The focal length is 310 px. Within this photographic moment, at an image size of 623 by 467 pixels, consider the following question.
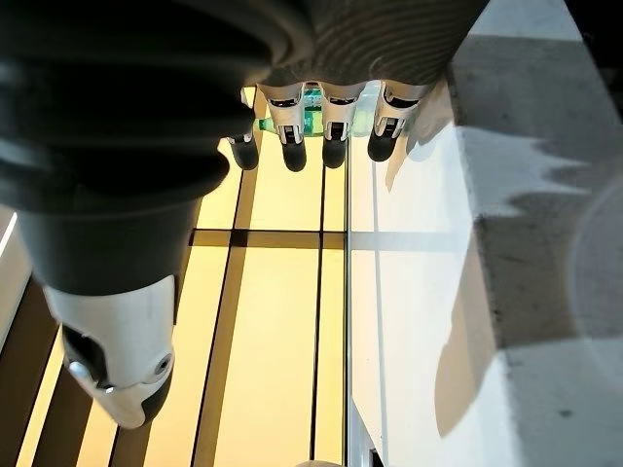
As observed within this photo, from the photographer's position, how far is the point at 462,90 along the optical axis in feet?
0.265

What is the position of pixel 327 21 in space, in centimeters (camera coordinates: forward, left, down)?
(6.4, -0.6, -4.7)

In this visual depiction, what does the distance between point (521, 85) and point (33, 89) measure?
0.103 metres

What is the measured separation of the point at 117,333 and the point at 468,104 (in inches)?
4.00

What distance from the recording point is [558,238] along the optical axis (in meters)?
0.063

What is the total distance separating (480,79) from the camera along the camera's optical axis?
0.082 meters

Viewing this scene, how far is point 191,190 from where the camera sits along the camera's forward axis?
0.056m

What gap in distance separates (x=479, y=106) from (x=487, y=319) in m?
0.054

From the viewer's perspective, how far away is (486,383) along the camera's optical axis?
59 mm

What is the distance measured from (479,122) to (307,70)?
4.5cm

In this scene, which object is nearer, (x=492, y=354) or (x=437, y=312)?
(x=492, y=354)

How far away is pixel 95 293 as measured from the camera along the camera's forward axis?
62 mm

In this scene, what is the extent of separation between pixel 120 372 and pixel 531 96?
0.409 ft

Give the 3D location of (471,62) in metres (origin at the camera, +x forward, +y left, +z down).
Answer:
(0.085, -0.048, -0.051)

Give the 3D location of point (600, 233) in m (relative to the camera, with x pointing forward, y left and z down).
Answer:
(0.062, -0.062, -0.003)

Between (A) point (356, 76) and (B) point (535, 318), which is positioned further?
(A) point (356, 76)

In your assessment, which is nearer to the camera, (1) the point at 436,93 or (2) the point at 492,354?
(2) the point at 492,354

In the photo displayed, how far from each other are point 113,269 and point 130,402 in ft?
0.149

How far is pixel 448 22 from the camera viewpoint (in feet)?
0.214

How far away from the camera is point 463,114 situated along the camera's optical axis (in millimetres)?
78

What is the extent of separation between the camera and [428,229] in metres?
0.094
